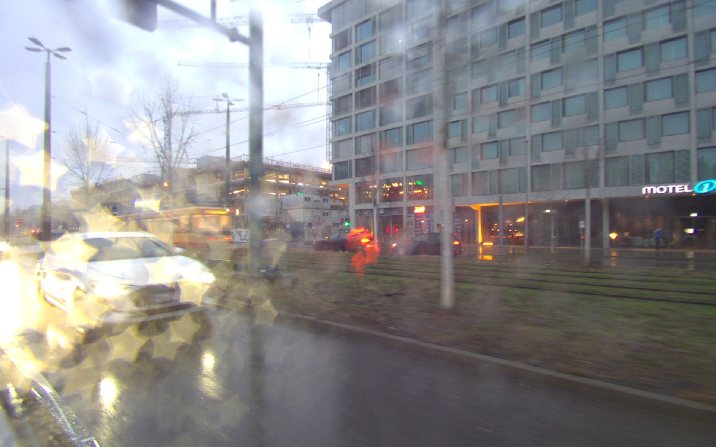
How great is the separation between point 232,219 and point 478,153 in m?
25.5

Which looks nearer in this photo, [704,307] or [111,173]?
[704,307]

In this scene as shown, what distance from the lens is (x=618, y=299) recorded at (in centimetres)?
676

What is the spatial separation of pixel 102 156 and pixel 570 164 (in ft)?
98.0

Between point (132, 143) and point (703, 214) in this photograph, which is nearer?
point (132, 143)

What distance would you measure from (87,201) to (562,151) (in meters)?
35.5

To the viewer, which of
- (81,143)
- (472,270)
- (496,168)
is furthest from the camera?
(496,168)

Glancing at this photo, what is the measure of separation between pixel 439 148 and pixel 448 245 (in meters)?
27.5

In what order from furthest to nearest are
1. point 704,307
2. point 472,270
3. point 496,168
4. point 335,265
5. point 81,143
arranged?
point 496,168
point 81,143
point 335,265
point 472,270
point 704,307

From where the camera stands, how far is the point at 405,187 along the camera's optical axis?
46261 millimetres

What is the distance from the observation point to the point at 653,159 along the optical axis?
29195 mm

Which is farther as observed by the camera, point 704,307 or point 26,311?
point 26,311

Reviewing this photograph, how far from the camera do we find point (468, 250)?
20.6m

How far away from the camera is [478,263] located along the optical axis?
47.7 ft

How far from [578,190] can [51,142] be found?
1538 inches

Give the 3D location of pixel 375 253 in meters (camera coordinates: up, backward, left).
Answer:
(-1.67, -20.70, -1.30)

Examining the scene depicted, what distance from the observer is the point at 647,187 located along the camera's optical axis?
3067cm

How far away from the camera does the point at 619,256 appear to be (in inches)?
1004

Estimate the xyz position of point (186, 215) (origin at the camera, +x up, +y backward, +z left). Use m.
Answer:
(0.46, -26.04, 11.62)

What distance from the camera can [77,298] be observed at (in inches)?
220

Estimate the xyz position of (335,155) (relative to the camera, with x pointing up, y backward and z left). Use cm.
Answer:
(954, -5439, 247)

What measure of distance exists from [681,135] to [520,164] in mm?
11564

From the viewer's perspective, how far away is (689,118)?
1092 inches
